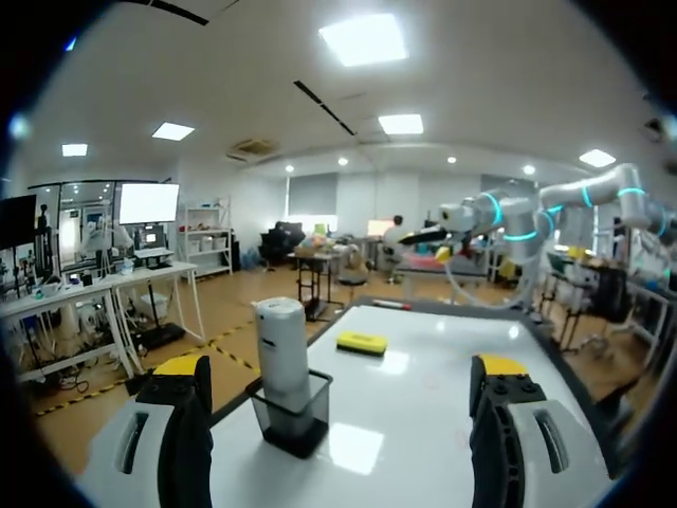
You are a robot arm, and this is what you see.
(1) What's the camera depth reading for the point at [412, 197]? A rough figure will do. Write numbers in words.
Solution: Fifteen feet.
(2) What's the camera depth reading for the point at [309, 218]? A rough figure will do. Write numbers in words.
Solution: Eighteen feet.
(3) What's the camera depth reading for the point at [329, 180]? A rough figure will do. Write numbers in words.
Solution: Seventeen feet.
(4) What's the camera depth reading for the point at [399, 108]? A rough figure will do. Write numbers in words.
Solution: Eight feet.
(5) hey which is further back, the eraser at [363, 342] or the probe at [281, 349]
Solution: The eraser.
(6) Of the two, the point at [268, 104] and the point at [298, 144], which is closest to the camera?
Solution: The point at [268, 104].
